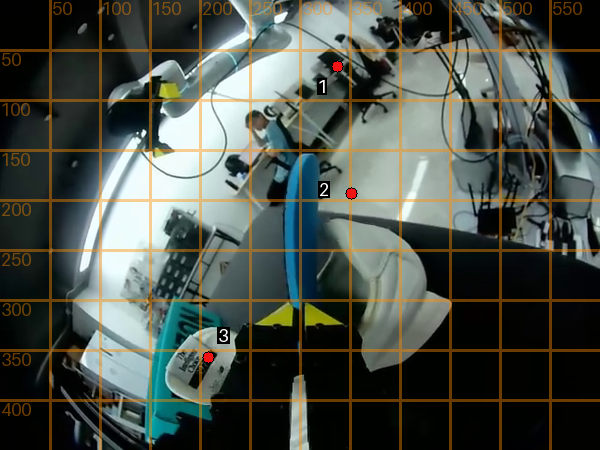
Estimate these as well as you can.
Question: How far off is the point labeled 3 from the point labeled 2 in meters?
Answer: 1.79 m.

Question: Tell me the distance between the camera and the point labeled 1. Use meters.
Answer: 2.87 m.

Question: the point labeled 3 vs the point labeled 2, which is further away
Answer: The point labeled 2.

